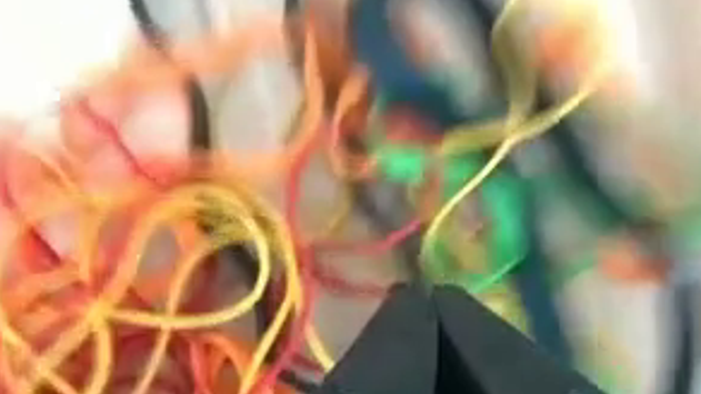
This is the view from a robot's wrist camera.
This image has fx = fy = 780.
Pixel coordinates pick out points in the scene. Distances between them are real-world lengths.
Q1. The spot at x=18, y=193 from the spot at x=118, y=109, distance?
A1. About 33 millimetres.

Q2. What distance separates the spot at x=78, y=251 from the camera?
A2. About 200 millimetres.

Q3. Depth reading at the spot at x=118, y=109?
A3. About 204 millimetres.

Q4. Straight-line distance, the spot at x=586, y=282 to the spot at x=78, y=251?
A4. About 138 millimetres.

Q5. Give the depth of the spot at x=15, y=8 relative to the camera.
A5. About 202 millimetres.

